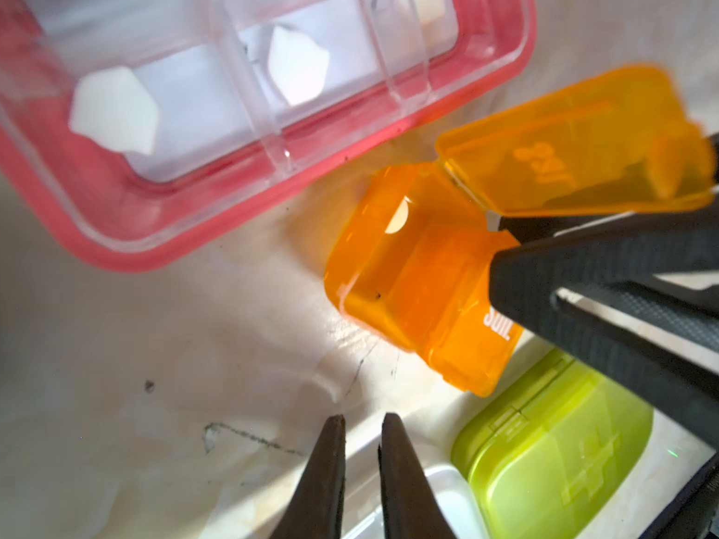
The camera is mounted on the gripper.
| point x=477, y=149 distance from lens | 0.07 m |
| point x=320, y=192 camera depth | 0.08 m |
| 3D dist point x=320, y=192 to point x=351, y=138 | 0.02 m |
| point x=137, y=456 observed depth | 0.08 m |
